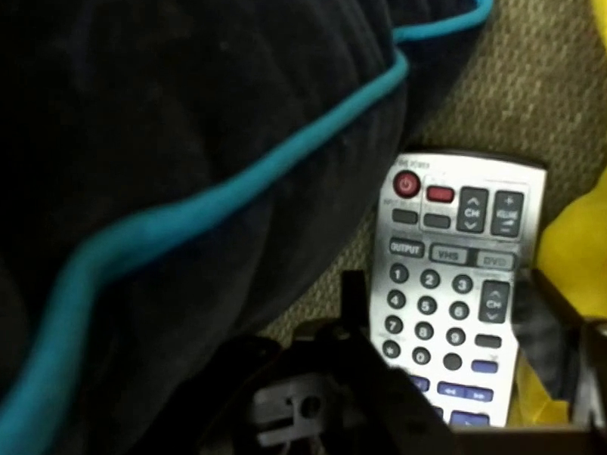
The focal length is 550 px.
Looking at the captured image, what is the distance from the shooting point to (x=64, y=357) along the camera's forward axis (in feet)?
0.178

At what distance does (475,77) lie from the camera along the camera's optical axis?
17.1 centimetres

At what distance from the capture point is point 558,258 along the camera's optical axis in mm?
164

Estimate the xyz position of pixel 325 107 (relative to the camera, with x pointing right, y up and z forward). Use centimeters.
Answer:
(0.4, 2.1, 9.6)

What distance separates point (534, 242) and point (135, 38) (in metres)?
0.145

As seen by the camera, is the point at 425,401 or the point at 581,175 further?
the point at 581,175

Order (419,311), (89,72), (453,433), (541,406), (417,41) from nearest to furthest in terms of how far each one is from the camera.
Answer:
(89,72) → (453,433) → (417,41) → (541,406) → (419,311)

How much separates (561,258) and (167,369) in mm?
132

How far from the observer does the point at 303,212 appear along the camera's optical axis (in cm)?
9.5

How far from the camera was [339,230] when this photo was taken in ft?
0.399

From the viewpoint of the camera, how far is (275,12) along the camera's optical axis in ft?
0.287

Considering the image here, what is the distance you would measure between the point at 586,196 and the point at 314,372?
107 mm

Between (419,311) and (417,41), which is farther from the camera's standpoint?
(419,311)

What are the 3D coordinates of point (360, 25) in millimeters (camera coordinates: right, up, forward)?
(12, 42, 115)

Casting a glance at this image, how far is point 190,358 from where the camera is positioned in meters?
0.075

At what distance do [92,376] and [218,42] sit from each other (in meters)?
0.045

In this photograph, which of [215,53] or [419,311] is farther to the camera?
[419,311]

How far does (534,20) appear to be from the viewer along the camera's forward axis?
0.162 metres

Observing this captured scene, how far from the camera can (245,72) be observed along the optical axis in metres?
0.080

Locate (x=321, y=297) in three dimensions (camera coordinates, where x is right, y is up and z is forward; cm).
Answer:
(0.7, -2.6, 20.7)

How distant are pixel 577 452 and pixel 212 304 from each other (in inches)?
2.50

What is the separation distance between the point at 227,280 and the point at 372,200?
74mm

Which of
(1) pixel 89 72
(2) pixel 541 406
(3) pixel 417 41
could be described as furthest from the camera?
(2) pixel 541 406
